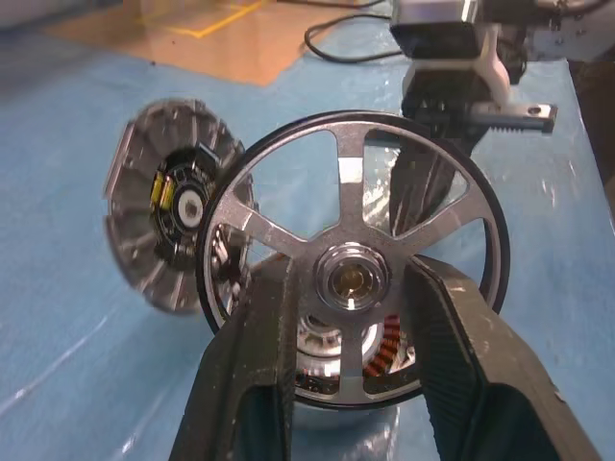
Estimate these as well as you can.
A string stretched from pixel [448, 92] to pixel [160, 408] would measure 22 cm.
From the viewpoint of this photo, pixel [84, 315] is 21 cm away.
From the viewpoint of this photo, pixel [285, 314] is 7 cm away.
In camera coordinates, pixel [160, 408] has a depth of 18 cm.
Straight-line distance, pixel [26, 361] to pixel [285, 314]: 19 cm.
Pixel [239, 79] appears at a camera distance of 44 cm.
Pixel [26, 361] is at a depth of 19 cm.
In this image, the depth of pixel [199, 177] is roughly 17 cm.
